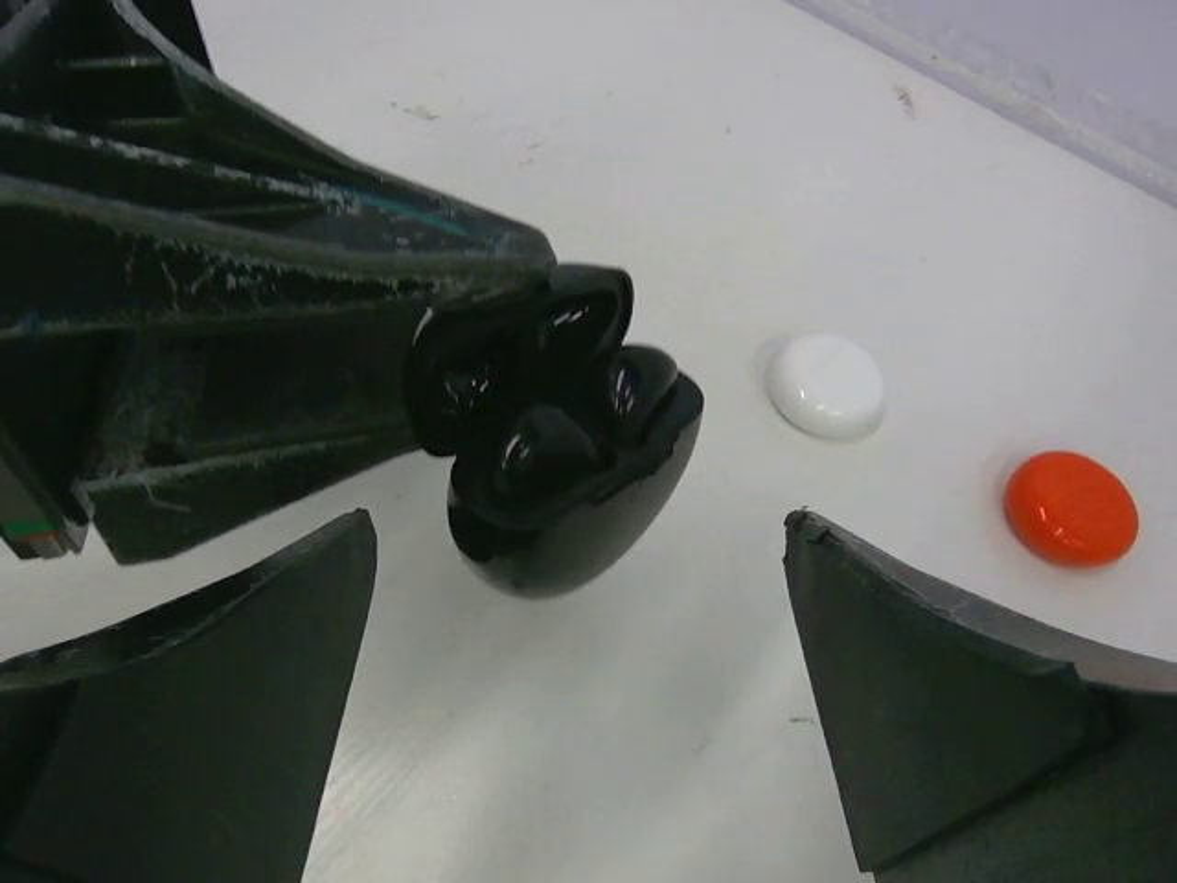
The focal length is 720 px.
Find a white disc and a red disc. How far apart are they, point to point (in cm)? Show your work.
White disc: at (822, 378), depth ~ 30.1 cm
Red disc: at (1069, 506), depth ~ 28.0 cm
Offset in the image plane ~ 10.5 cm
Depth offset = 30.1 - 28.0 = 2.1 cm
Total distance = sqrt(offset in the image plane**2 + depth offset**2) = sqrt(10.5**2 + 2.1**2) = 10.7 cm
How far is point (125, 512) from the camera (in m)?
0.112
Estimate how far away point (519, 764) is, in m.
0.231
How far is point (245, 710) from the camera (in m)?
0.092
